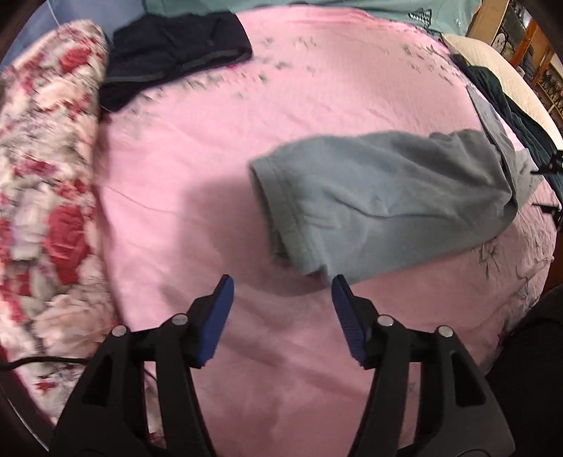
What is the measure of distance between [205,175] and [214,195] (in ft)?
0.078

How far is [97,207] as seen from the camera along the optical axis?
0.173 metres

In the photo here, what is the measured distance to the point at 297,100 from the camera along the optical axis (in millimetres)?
226

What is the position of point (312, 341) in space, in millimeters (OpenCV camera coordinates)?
(24, 89, 143)

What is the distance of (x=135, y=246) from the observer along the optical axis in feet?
0.528

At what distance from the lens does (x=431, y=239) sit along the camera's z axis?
0.542 ft

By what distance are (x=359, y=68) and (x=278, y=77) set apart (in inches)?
5.59

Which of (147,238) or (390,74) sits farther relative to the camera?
(390,74)

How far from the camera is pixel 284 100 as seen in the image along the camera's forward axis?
0.225 meters

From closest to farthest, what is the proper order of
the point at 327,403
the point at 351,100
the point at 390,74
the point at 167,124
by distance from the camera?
the point at 327,403 < the point at 167,124 < the point at 351,100 < the point at 390,74

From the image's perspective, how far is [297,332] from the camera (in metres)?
0.146

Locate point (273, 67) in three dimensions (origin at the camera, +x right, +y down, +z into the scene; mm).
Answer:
(-11, -222, 248)

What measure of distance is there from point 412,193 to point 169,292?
0.229 m

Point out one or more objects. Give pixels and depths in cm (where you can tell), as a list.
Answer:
- dark garment (176, 56): 20.6 cm
- pink sheet (317, 88): 23.6 cm
- floral quilt (46, 176)

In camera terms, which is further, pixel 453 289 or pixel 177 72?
pixel 177 72

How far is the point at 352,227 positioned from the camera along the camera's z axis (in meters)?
0.156

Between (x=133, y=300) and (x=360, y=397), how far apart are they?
0.211m

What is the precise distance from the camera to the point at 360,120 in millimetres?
222
